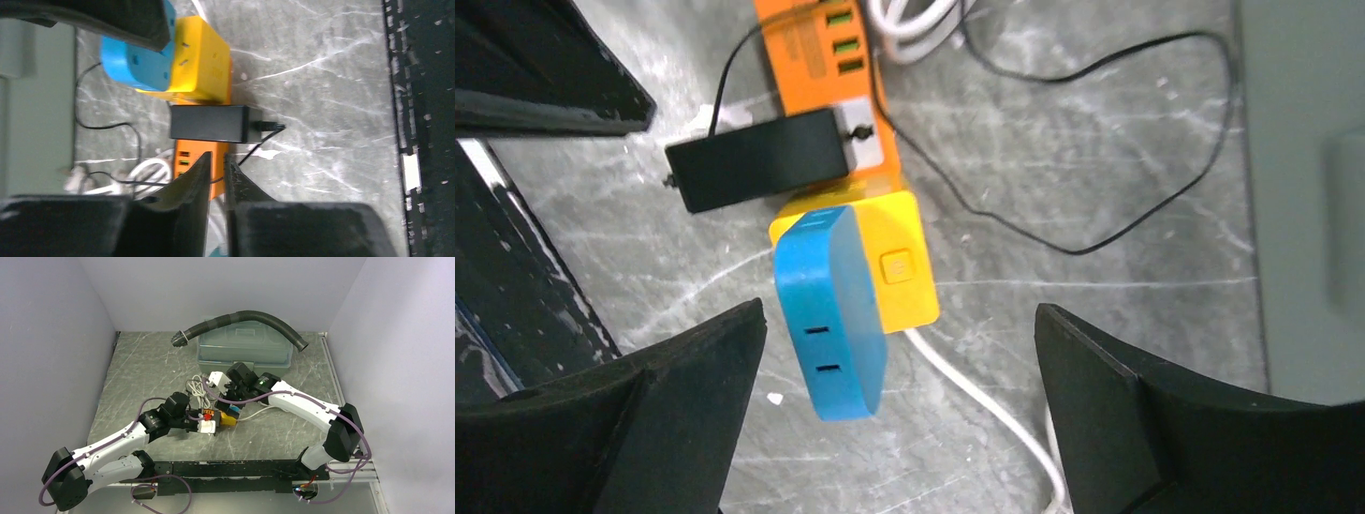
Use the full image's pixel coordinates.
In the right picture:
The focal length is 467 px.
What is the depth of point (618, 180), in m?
0.257
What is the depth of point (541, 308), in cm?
27.2
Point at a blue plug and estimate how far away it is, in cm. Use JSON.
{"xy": [830, 310], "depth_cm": 13.4}
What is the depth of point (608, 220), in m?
0.262
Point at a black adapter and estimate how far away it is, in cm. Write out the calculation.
Pixel: (756, 161)
Edges: (673, 182), (842, 138)
Apparent size = √((842 − 673)² + (182 − 138)²) = 175 px
Real size ≈ 7.2 cm
Depth = focal length × real size ÷ apparent size = 467 × 7.2 ÷ 175 = 19.2 cm
